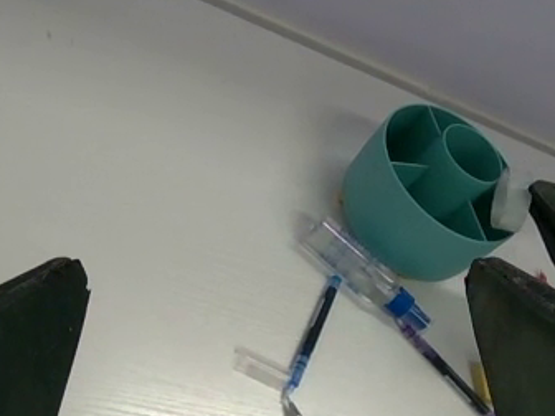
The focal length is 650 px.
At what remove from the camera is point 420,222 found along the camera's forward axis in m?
0.513

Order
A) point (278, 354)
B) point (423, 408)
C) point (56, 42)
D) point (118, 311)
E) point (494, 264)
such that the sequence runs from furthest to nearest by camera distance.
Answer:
point (56, 42), point (423, 408), point (278, 354), point (118, 311), point (494, 264)

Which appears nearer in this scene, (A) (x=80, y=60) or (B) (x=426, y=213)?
(B) (x=426, y=213)

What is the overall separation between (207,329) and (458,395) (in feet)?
0.743

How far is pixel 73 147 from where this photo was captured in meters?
0.507

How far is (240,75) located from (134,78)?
0.368 feet

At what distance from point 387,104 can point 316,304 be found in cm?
29.2

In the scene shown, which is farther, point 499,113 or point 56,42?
point 499,113

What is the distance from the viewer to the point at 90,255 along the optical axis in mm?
464

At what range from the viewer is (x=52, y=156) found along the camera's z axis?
495 millimetres

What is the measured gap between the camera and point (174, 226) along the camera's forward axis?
509mm

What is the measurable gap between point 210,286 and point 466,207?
223 mm

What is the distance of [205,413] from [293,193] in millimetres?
219

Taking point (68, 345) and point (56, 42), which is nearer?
point (68, 345)

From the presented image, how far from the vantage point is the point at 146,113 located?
0.559 metres

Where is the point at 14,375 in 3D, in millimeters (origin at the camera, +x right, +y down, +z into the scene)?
(-47, 30, 116)

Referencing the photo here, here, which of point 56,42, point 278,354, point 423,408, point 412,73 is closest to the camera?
point 278,354

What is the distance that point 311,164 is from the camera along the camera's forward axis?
2.021 feet

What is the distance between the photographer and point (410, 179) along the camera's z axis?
55.2 cm

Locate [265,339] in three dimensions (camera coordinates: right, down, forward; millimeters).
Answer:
(-9, 99, 490)

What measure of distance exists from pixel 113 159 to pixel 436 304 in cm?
31.3

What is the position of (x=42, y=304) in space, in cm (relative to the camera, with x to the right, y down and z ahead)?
(-4.6, 1.9, 12.9)

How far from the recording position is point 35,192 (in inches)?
18.58
